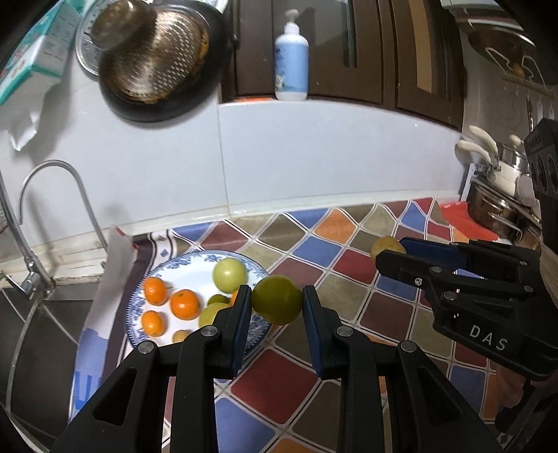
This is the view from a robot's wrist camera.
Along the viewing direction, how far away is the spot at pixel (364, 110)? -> 333 millimetres, roughly.
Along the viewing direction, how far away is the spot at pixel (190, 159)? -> 323 millimetres, roughly.
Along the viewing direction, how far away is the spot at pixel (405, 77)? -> 350 millimetres, roughly.
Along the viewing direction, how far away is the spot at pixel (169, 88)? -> 218 millimetres, roughly.
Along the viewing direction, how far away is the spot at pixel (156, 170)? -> 317 millimetres, roughly.
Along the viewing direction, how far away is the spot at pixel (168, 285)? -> 295 millimetres, roughly.
